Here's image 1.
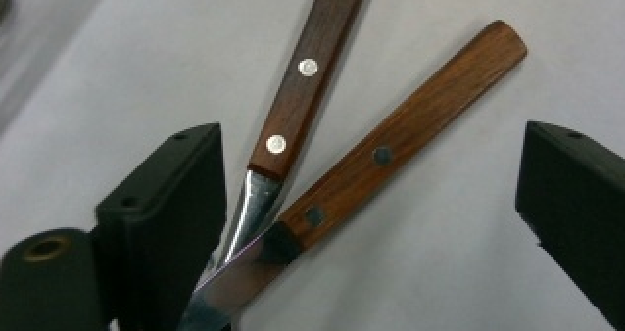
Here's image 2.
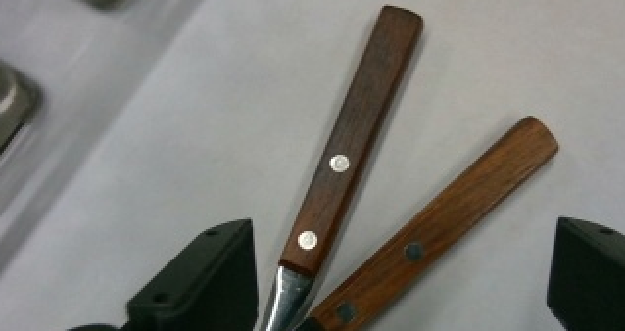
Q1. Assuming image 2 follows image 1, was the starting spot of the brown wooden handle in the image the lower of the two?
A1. No

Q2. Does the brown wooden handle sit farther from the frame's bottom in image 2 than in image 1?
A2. No

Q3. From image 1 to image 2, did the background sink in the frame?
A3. Yes

